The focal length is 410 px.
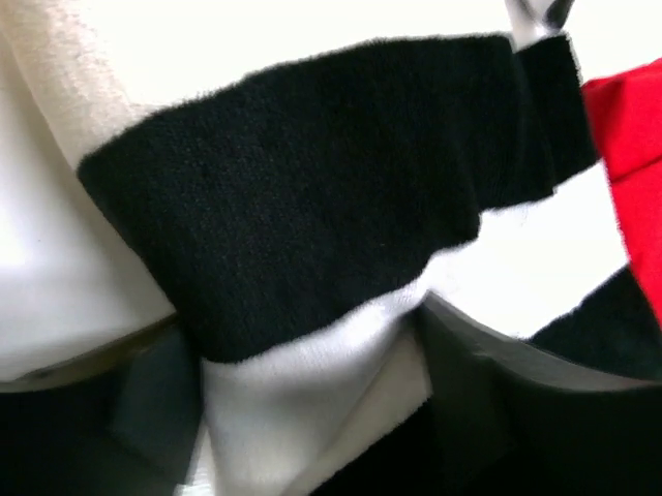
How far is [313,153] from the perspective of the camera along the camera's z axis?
0.116m

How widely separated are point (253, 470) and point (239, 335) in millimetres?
46

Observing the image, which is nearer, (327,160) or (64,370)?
(64,370)

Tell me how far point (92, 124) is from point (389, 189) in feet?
0.267

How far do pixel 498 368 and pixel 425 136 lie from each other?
0.081m

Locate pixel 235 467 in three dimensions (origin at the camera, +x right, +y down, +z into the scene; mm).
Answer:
(-29, 63, 119)

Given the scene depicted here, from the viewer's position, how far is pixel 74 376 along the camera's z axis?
71mm

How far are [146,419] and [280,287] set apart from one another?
43mm

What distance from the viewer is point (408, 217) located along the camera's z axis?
12.7cm

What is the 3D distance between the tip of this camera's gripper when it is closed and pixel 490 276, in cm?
6.7

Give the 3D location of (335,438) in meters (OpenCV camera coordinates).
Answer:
(0.001, 0.057, 0.124)

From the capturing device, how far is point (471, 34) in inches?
5.74

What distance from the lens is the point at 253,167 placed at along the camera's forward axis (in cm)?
10.7

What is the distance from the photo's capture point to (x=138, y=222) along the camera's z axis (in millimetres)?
100

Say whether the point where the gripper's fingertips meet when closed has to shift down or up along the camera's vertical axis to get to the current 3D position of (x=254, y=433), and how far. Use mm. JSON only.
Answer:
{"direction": "down", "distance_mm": 36}

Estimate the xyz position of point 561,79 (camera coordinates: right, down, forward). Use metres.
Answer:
(0.098, -0.075, 0.172)

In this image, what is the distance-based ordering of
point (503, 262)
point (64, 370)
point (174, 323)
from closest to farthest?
point (64, 370), point (174, 323), point (503, 262)

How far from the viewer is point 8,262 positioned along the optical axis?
118 millimetres

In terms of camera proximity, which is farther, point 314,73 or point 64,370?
point 314,73

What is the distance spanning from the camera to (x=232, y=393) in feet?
0.370

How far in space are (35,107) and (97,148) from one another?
0.039m

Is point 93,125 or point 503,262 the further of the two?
point 503,262

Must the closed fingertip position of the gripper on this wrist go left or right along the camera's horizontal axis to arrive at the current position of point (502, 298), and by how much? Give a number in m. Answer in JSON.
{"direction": "right", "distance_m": 0.072}

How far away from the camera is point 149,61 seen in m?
0.100

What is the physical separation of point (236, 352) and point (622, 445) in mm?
84

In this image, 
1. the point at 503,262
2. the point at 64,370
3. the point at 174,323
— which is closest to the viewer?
the point at 64,370

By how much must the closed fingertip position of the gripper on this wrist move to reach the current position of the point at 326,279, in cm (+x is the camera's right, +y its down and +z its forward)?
(0.4, -0.9, -3.6)
